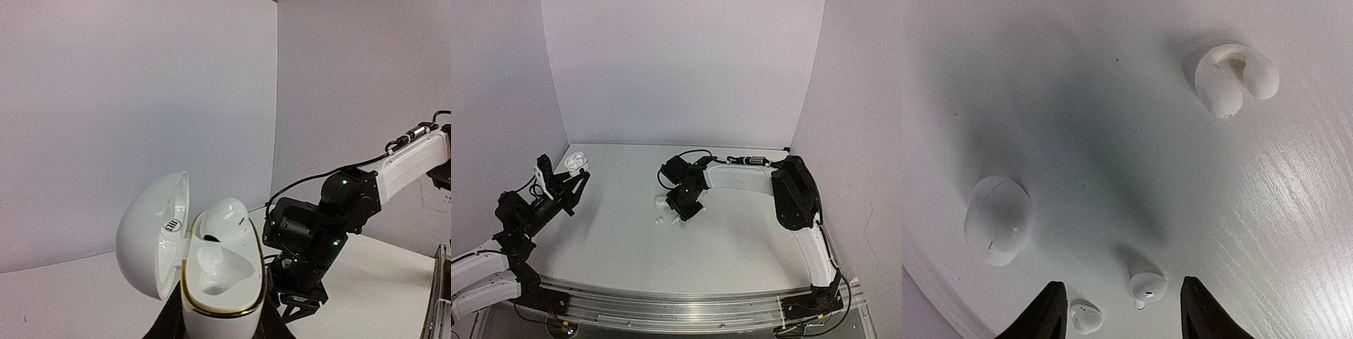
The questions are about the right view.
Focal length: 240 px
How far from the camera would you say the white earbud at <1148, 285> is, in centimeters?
The white earbud at <1148, 285> sits about 11 cm away.

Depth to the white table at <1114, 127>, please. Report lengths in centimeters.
9 cm.

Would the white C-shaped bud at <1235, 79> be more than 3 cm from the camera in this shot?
yes

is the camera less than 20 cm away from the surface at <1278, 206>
yes

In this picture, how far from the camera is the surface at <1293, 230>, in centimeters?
Roughly 8 cm from the viewpoint.

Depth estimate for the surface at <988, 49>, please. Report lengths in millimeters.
101 mm.

